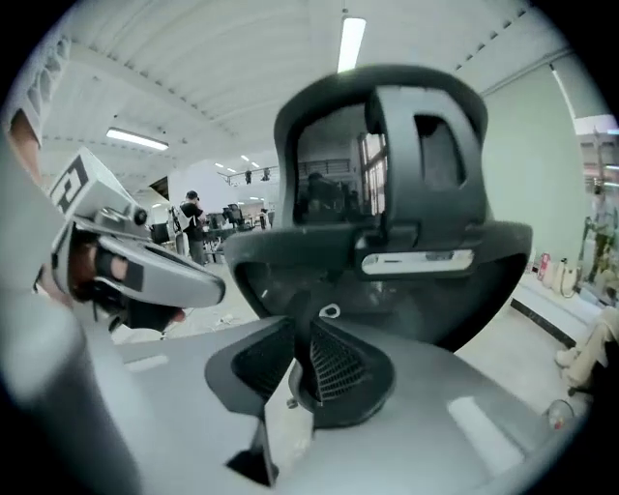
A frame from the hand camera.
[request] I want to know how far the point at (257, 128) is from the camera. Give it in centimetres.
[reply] The camera sees the point at (257, 128) at a depth of 253.9 cm.
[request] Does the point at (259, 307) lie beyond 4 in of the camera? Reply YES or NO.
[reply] YES
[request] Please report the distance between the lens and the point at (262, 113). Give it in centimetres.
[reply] Relative to the camera, the point at (262, 113) sits at a depth of 212.5 cm.
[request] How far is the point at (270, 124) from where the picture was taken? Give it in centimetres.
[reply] The point at (270, 124) appears at a camera distance of 249.5 cm.
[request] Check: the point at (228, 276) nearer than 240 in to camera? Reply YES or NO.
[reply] YES
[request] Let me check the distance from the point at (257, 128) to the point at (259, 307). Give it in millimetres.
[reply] The point at (257, 128) and the point at (259, 307) are 3575 mm apart.
